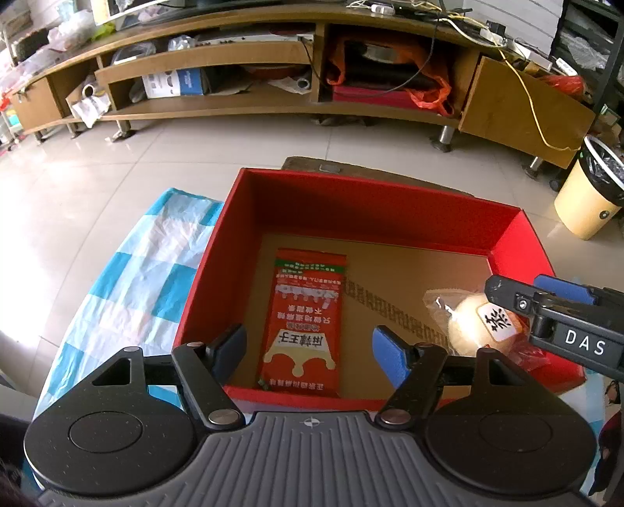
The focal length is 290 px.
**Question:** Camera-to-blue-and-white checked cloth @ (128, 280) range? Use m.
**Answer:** About 0.241 m.

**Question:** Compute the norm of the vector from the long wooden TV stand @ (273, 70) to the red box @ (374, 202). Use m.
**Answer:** About 0.777 m.

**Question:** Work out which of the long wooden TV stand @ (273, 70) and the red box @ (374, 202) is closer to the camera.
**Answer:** The red box.

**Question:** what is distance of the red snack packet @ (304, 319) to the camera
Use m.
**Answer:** About 0.220 m.

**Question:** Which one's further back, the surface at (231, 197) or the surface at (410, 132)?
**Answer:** The surface at (410, 132).

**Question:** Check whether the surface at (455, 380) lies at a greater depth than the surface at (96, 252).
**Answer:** No.

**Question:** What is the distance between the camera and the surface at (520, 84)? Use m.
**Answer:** About 0.486 m.

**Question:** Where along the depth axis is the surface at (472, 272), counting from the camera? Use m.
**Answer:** About 0.271 m.

